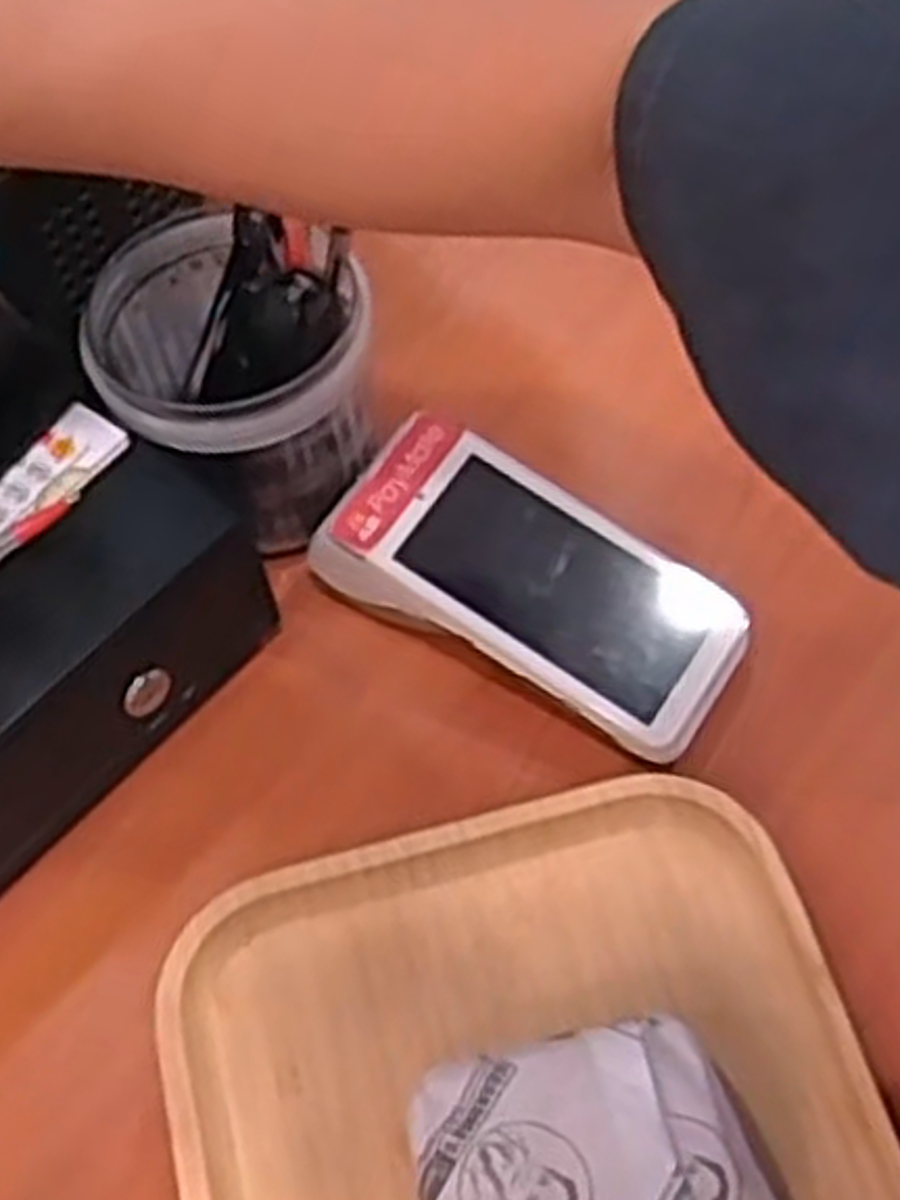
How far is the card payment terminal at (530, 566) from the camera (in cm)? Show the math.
Endpoints: (357, 480), (717, 700)
True size ≈ 17.5 cm
Size in the image = √((717 - 357)² + (700 - 480)²) = 422 px
Focal length ≈ 1430 px
Distance = focal length × true size / size in the image = 1430 × 17.5 / 422 = 59.3 cm
